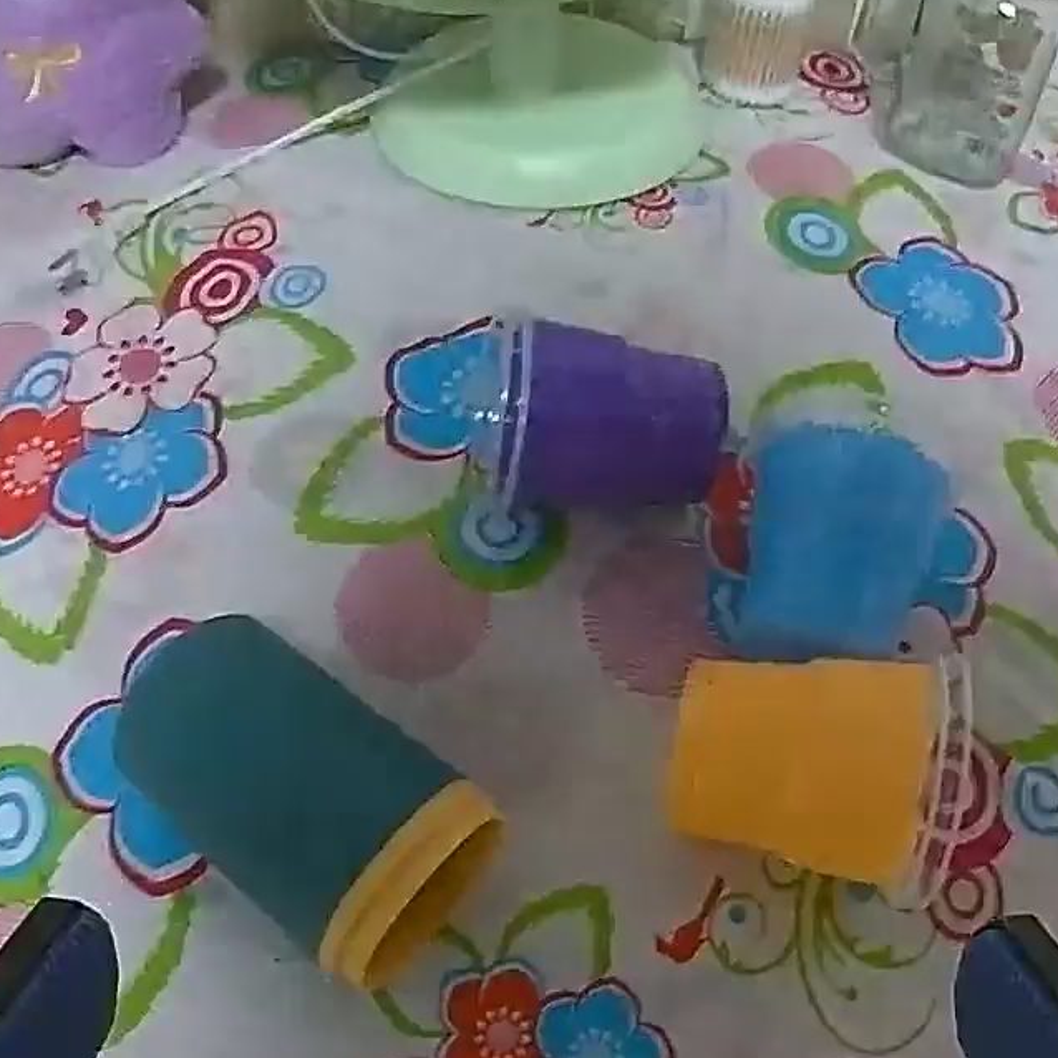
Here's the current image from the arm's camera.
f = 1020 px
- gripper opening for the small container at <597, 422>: 3.1 inches.
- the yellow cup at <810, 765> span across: 2.8 inches.
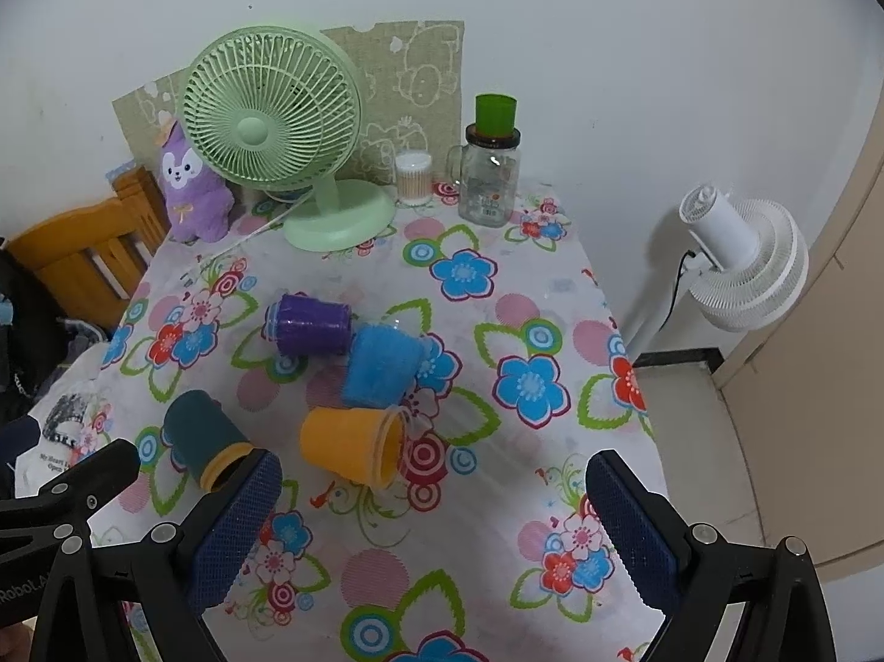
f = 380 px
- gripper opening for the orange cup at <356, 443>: 2.3 inches.
